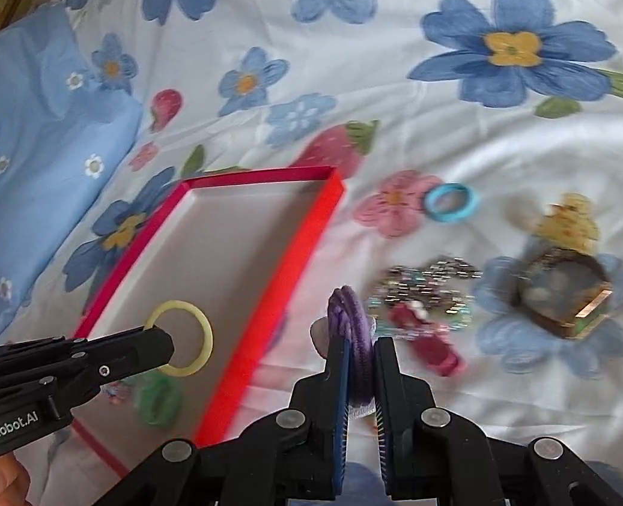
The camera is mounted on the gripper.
Q1. depth from camera for the surface at x=88, y=12
A1. 65.9 cm

Q2. The surface at x=303, y=407 — depth?
A2. 8.8 cm

Q3. The surface at x=69, y=320 farther than the surface at x=164, y=353 by?
A3. 26.4 cm

